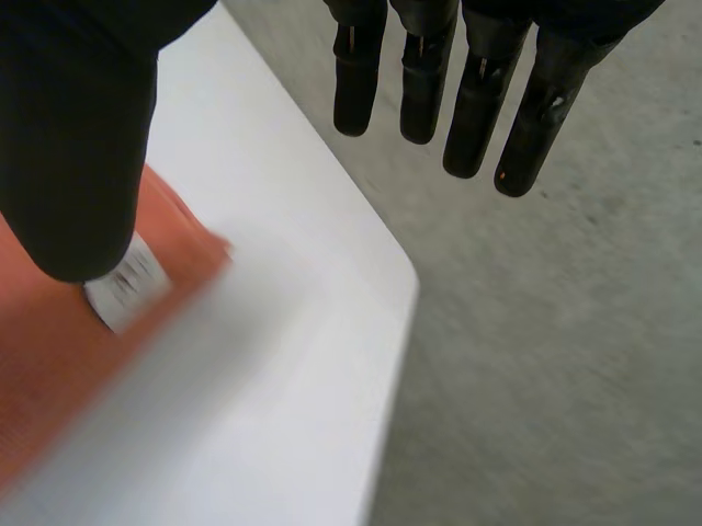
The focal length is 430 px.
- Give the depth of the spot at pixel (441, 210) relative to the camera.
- 24.9 inches
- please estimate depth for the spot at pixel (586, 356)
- 26.0 inches
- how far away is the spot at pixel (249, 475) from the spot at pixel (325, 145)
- 19.2 inches
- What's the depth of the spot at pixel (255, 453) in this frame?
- 9.6 inches
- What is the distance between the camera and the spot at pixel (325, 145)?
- 24.8 inches
